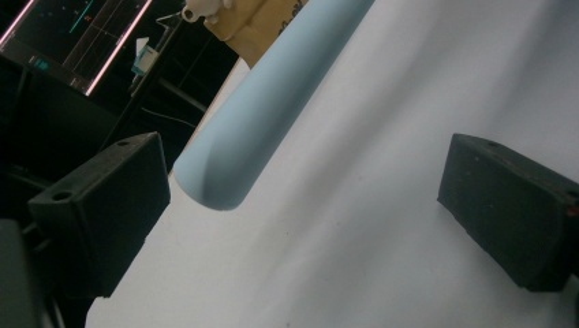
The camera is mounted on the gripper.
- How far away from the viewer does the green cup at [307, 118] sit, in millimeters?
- I don't see the green cup anywhere in the frame.
- Please report the distance between the lens and pixel [322, 233]. [millimeters]
- roughly 140 mm
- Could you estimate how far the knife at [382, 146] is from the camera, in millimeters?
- The camera can't see the knife from here.
- Give the pixel coordinates of the pale blue handle.
- [273, 103]
